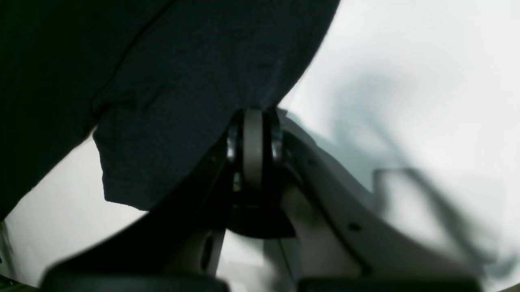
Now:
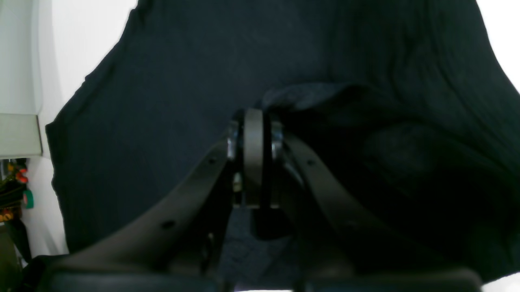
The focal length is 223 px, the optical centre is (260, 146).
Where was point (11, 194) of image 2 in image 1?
out of view
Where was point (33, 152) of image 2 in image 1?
out of view
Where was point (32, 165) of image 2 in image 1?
out of view
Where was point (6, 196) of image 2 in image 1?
out of view
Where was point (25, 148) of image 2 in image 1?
out of view
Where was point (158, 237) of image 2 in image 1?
on the gripper
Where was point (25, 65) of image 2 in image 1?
out of view
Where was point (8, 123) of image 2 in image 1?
out of view
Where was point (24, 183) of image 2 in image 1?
out of view
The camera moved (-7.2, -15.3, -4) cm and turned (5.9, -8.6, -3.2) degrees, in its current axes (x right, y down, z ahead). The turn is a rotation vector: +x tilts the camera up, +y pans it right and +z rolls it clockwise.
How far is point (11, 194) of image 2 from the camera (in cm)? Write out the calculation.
In image 1: out of view, so can't triangulate
Estimated depth ≈ 61.0 cm
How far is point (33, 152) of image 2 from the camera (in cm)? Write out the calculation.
In image 1: out of view, so can't triangulate
Estimated depth ≈ 50.9 cm
